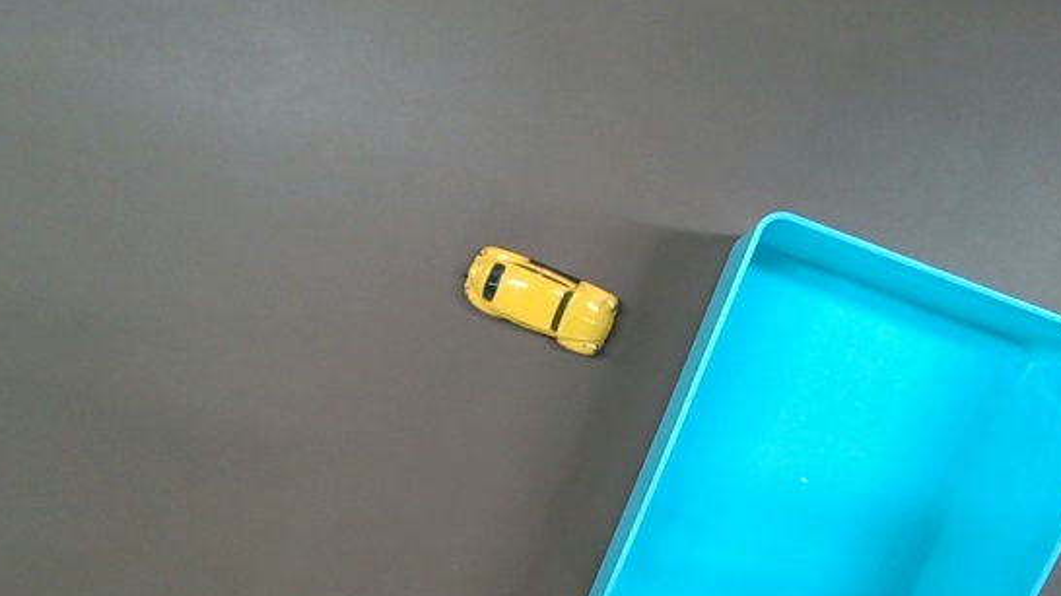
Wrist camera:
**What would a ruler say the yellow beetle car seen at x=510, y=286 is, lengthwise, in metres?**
0.107 m

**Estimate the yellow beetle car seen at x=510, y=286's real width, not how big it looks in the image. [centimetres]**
4.4 cm

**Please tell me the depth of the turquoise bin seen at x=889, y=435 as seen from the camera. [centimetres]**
53.4 cm

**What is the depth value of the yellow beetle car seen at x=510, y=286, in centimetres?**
51.0 cm

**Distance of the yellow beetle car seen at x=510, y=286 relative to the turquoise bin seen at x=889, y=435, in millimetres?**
289 mm

